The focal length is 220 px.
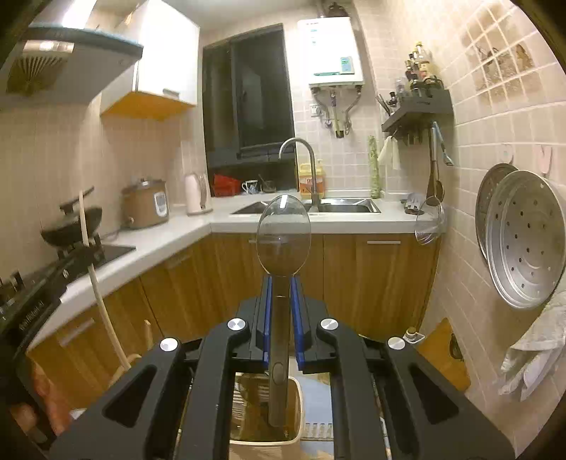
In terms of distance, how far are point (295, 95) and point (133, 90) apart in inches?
39.07

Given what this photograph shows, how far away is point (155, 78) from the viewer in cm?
77.1

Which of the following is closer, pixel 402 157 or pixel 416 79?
pixel 416 79

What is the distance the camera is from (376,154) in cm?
120.8

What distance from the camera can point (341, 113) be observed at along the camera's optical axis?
3.877ft

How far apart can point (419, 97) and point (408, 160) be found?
54.3 cm

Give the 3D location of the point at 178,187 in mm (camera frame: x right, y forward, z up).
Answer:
(-716, 1365, 300)

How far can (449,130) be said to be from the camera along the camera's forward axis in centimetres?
56.2

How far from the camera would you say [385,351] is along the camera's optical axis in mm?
64

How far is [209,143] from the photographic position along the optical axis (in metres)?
1.56

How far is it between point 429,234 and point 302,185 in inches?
32.81

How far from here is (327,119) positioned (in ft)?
4.04

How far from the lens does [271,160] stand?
1.46 metres

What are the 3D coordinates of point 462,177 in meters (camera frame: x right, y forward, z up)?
(0.609, 0.531, 0.179)

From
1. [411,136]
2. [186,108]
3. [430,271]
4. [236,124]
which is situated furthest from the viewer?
[236,124]

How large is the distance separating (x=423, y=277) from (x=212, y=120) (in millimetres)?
1750

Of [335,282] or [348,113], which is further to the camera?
[348,113]

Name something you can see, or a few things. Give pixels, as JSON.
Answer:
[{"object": "holder", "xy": [299, 407]}, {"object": "clear spoon", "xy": [283, 237]}]
